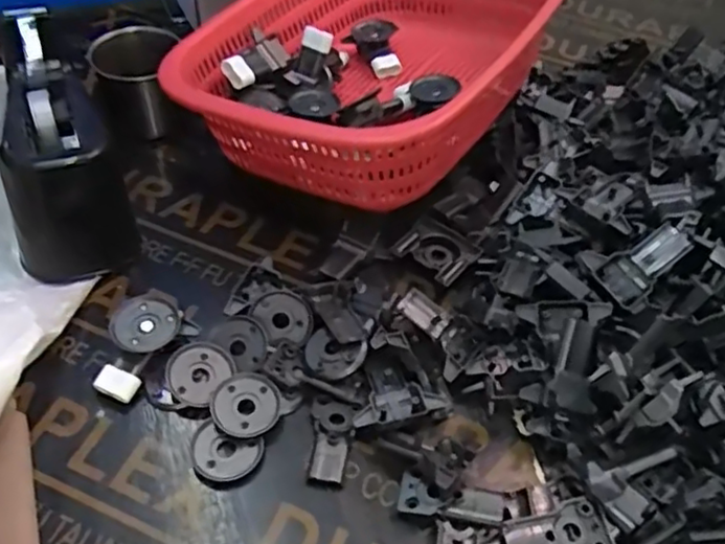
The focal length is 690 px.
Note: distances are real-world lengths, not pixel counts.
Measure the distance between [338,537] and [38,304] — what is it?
0.256 meters

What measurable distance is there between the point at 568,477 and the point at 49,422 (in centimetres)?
31.7

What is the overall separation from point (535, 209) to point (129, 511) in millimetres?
337

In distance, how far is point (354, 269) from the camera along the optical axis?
0.506m

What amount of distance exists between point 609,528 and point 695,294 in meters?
0.146

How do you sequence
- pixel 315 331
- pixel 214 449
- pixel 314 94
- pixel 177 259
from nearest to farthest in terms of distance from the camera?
pixel 214 449
pixel 315 331
pixel 177 259
pixel 314 94

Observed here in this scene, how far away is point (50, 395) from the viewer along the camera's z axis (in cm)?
43.6

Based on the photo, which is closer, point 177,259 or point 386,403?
point 386,403

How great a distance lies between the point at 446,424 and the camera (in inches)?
17.49

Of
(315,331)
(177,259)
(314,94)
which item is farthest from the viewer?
(314,94)

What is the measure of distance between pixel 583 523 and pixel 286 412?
0.610 ft

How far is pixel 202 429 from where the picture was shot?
0.420 m

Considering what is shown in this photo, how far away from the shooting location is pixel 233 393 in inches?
17.01

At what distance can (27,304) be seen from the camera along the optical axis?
0.471m

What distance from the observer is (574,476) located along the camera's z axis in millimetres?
419

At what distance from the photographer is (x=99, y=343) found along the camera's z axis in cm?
46.5

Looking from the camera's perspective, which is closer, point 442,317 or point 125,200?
point 442,317

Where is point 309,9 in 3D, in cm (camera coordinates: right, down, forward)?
(-5.0, -24.5, 64.8)

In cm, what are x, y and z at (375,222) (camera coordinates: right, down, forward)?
(1.0, -3.9, 54.4)

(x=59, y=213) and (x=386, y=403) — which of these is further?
(x=59, y=213)

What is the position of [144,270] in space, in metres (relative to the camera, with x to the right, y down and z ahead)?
(-0.160, -0.001, 0.509)

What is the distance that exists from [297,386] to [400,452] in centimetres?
7.7

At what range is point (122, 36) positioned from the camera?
0.601 m
